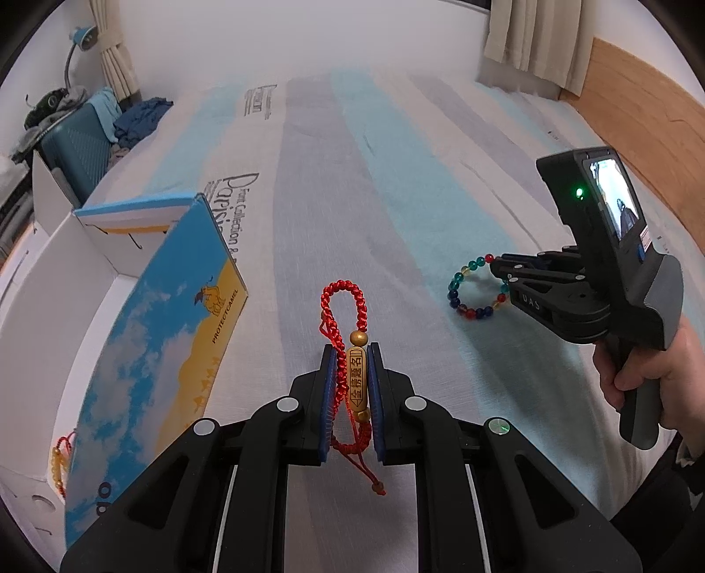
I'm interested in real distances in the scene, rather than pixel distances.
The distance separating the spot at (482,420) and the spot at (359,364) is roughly 15 centimetres.
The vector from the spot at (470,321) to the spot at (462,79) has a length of 116 centimetres.
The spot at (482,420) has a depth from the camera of 18 centimetres.
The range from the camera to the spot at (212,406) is 18 centimetres.
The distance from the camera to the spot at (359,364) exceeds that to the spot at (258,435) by 5 centimetres.
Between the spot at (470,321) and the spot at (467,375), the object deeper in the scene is the spot at (470,321).
